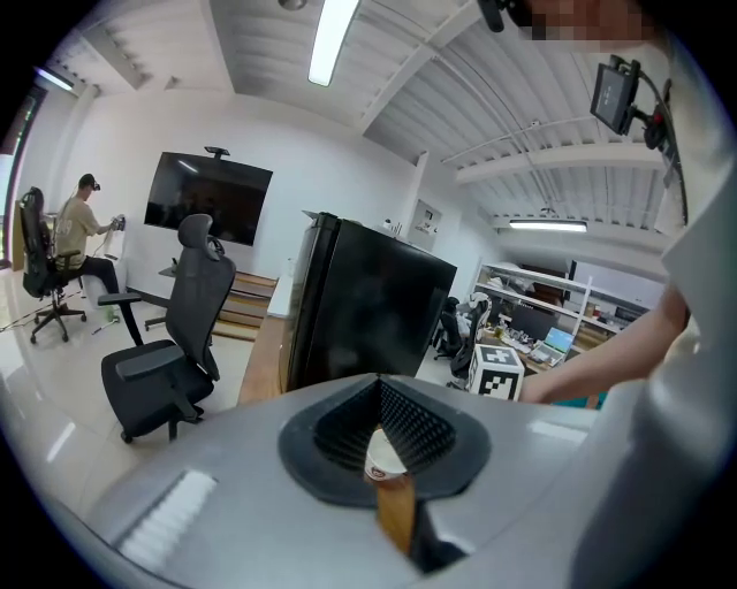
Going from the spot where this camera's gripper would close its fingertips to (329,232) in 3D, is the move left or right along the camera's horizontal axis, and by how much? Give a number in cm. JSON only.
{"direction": "left", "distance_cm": 8.2}

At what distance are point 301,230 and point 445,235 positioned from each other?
1.957 meters

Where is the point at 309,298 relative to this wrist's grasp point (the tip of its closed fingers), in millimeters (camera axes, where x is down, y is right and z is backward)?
(-42, -124, -202)

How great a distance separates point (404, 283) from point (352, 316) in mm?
137

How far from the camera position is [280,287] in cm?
134.7

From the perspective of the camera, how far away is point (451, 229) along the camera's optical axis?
240.8cm

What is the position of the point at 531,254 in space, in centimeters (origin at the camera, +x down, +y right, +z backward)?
(-87.1, 371.0, -314.3)

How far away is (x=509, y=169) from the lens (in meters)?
1.455

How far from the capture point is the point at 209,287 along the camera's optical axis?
0.568m

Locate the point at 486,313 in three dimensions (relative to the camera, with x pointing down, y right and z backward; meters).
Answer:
(0.200, 1.078, -1.452)

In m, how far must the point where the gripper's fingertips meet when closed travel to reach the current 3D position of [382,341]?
0.306

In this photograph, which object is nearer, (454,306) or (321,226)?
(321,226)

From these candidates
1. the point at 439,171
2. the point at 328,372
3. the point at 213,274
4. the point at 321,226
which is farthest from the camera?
the point at 439,171

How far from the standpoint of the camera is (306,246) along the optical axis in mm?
360

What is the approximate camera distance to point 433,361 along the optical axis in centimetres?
247.8

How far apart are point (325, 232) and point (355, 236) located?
2.15 inches

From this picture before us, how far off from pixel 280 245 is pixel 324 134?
1.439 metres

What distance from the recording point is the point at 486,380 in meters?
0.193

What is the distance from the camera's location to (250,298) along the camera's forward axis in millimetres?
1637

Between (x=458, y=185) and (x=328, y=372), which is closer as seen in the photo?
(x=328, y=372)

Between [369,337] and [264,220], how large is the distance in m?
1.904

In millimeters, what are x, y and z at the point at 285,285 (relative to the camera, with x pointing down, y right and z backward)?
(-56, -756, -1427)

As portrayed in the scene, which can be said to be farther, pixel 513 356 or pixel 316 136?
pixel 316 136

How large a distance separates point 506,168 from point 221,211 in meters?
2.994

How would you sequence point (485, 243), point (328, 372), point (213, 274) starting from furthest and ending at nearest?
point (485, 243)
point (213, 274)
point (328, 372)

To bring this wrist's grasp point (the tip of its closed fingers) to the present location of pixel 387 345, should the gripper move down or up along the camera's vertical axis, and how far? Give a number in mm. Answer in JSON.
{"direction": "down", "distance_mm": 80}

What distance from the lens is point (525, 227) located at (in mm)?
2035
